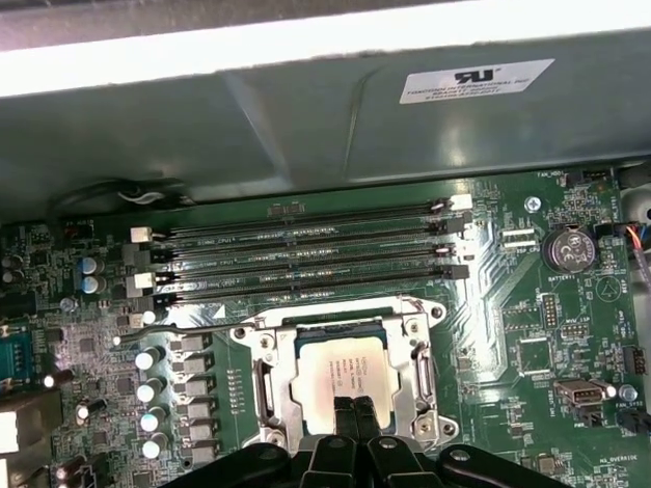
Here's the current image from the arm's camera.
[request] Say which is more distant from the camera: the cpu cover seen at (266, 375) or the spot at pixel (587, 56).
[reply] the cpu cover seen at (266, 375)
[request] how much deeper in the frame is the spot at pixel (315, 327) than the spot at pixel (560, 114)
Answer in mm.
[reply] approximately 70 mm
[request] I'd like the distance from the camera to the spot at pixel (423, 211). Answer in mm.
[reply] approximately 195 mm
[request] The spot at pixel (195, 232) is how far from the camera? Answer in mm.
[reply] approximately 196 mm
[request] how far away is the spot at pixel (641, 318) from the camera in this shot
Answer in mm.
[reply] approximately 199 mm
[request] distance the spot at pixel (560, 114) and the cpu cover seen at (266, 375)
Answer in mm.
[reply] approximately 155 mm
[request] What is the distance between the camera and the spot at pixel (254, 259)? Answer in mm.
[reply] approximately 196 mm
